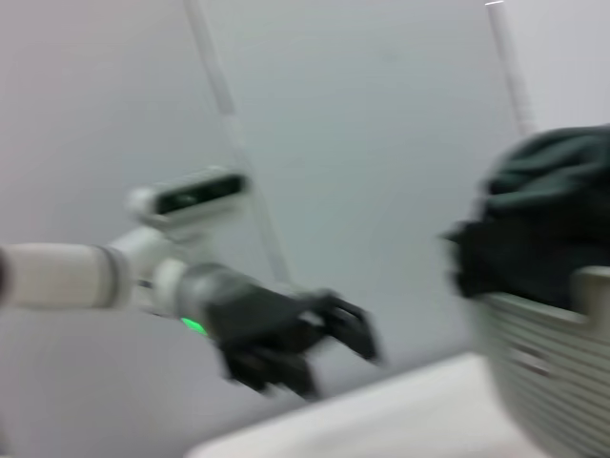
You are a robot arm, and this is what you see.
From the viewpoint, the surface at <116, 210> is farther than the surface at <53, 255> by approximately twenty-six centimetres.
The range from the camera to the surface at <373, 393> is seventy-four centimetres.
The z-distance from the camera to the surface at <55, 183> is sixty-nine centimetres.
